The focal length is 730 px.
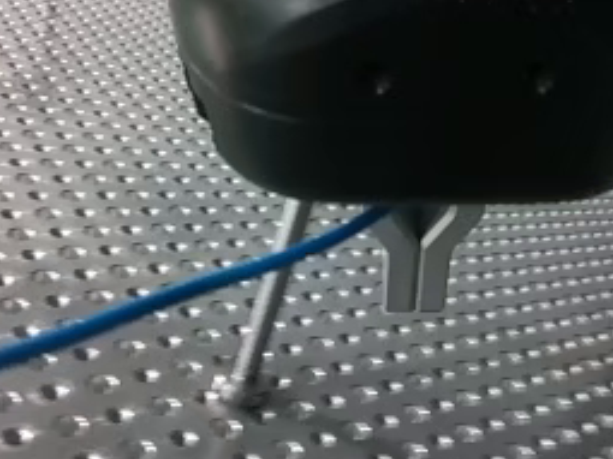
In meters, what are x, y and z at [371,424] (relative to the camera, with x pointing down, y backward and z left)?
(0.067, -0.246, -0.022)

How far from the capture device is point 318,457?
0.226m

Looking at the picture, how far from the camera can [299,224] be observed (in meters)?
0.208

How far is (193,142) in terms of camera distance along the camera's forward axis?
0.412 meters

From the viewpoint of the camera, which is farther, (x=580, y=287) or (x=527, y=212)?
(x=527, y=212)

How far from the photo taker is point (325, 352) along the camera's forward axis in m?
0.275

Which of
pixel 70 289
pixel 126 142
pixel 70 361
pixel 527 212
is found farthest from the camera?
pixel 527 212

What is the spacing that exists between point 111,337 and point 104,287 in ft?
0.097

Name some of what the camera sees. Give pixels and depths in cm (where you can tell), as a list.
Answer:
- cable (85, 328)
- post (265, 306): 22.4 cm

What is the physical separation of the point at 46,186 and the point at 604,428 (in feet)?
0.828

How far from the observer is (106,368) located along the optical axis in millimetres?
234

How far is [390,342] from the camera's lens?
0.959 feet

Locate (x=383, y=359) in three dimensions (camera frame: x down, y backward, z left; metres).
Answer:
(0.051, -0.281, -0.030)

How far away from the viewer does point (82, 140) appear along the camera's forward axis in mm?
370

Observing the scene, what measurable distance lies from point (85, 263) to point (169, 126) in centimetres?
15.4

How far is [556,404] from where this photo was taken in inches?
11.53

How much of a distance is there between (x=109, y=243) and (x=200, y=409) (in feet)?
0.313

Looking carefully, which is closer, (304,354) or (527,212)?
(304,354)
